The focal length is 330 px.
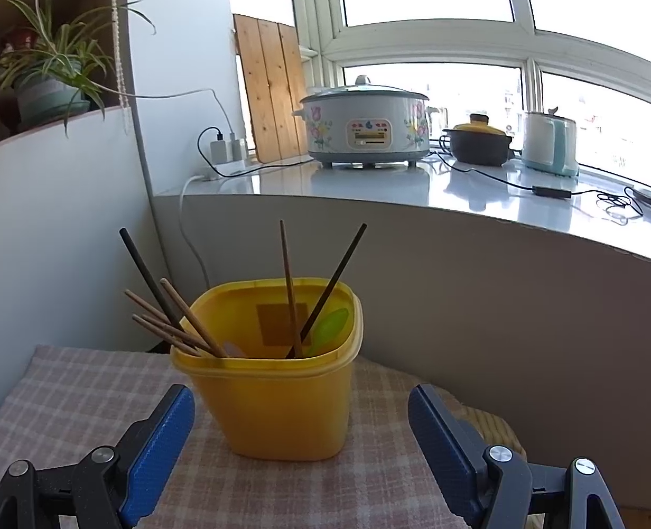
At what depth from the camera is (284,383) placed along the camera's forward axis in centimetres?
19.8

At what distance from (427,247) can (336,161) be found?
0.321 m

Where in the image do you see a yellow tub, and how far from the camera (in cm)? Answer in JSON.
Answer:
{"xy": [278, 388], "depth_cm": 20.1}

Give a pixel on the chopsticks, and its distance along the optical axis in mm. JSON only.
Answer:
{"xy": [289, 287], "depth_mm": 271}

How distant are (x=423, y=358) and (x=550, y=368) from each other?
16.6cm

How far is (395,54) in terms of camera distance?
885mm

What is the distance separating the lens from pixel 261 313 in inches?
11.95

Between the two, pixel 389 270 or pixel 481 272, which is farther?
pixel 389 270

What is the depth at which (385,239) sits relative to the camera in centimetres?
36.5

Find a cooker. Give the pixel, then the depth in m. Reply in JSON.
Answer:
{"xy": [365, 127], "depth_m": 0.536}

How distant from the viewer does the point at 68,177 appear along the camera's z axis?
42.3 cm

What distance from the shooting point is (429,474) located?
8.96 inches

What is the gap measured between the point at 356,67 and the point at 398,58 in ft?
0.553

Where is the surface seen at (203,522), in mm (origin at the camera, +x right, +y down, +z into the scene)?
(-100, 215, 195)

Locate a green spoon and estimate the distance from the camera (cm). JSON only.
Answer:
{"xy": [329, 327], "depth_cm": 27.5}

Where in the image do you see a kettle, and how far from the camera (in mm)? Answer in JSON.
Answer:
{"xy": [548, 149], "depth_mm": 605}

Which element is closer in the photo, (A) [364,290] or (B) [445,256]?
(B) [445,256]

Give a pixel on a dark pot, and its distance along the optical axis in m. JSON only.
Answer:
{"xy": [476, 146], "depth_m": 0.656}

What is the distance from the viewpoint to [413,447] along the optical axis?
25.9cm

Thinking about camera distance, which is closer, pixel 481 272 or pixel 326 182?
pixel 481 272

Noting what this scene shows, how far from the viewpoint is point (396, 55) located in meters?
0.890

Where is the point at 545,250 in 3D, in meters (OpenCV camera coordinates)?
(0.219, -0.020, 0.272)

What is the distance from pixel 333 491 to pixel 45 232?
22.60 inches
